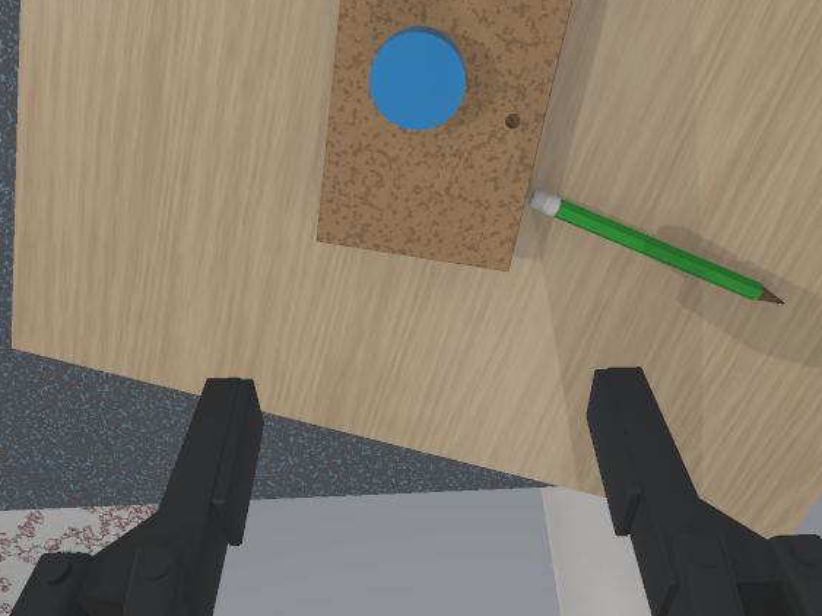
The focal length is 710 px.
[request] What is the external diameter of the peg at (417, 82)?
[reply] 3.3 centimetres
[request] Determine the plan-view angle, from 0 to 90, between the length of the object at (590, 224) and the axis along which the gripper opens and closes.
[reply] 24 deg
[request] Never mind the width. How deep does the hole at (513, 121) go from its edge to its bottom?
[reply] 0.7 centimetres
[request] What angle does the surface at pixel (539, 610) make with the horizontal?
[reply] 90 deg
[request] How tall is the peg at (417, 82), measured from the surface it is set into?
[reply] 1.7 centimetres
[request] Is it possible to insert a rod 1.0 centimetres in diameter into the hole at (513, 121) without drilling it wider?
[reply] no
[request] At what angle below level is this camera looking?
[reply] 61 deg
